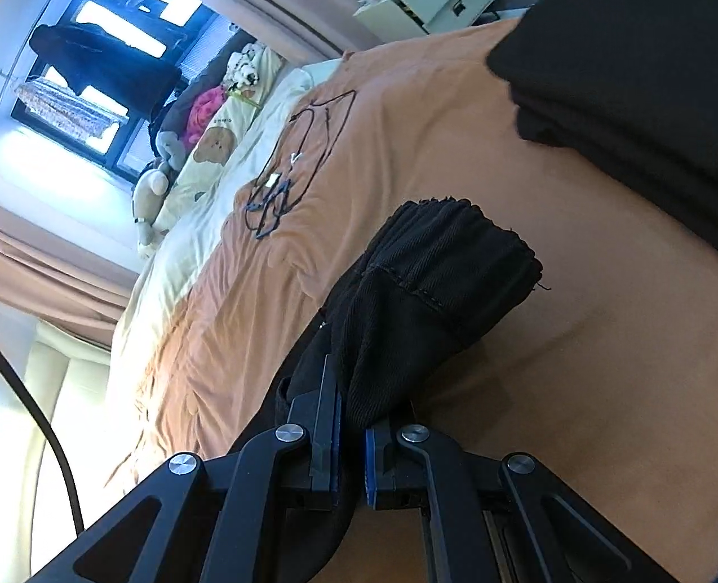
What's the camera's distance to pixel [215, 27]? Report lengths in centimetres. About 168.8 centimetres.
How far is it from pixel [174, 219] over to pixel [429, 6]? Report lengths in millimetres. About 1369 millimetres.
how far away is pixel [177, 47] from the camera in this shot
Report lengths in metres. About 1.484 metres.
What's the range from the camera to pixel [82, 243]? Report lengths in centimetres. About 128.6 centimetres.
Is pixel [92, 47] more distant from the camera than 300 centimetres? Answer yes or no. No.
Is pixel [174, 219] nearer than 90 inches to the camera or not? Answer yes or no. Yes.
